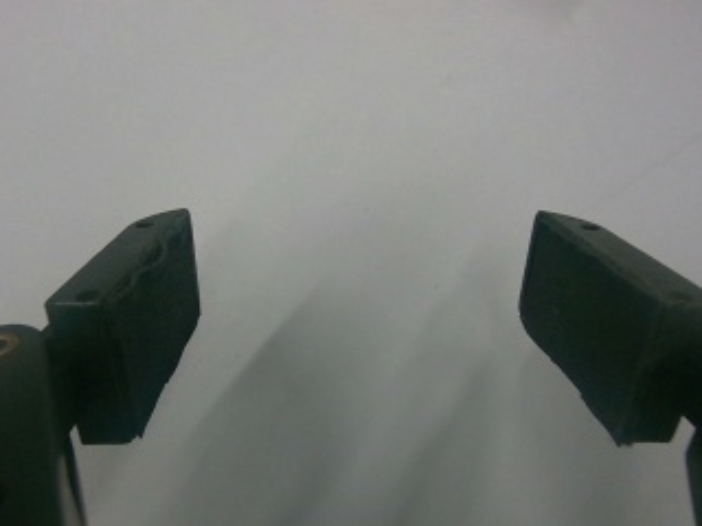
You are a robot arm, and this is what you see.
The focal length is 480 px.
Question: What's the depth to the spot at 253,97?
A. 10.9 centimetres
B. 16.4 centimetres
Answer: B.

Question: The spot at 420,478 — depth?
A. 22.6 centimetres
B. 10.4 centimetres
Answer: B.

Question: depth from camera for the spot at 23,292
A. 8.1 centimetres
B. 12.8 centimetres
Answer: B.

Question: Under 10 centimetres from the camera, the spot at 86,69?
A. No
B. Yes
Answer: A.

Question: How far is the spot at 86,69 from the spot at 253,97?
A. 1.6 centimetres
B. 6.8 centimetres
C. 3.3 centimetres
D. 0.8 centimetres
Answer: B.

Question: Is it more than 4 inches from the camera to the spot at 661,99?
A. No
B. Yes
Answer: B.

